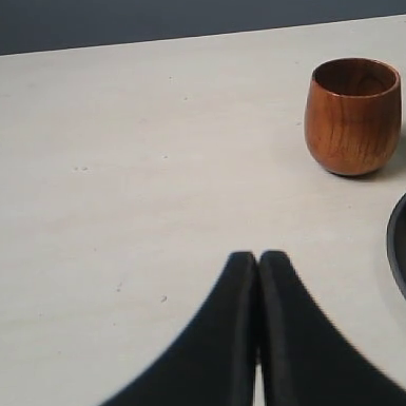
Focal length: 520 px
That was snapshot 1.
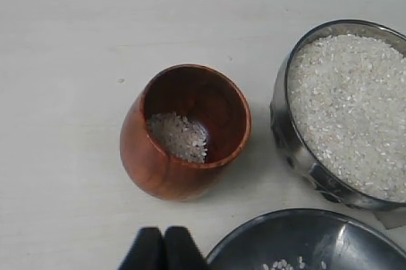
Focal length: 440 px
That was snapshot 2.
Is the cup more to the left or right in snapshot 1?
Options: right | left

right

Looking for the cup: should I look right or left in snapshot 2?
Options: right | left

left

